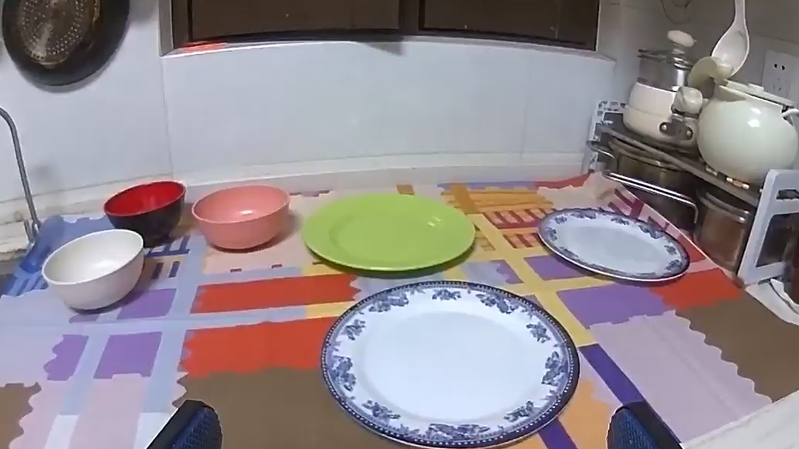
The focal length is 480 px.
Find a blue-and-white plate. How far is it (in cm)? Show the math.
Location: (435, 364)
Opposite edges: (321, 365), (579, 365)
Apparent size = 579 - 321 = 258 px
Physical size ≈ 21.8 cm
Depth = focal length · physical size / apparent size = 480 · 21.8 / 258 = 40.6 cm
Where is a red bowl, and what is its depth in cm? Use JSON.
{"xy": [144, 215], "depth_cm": 53.0}
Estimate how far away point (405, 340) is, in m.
0.43
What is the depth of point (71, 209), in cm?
63.3
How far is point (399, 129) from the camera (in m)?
0.74
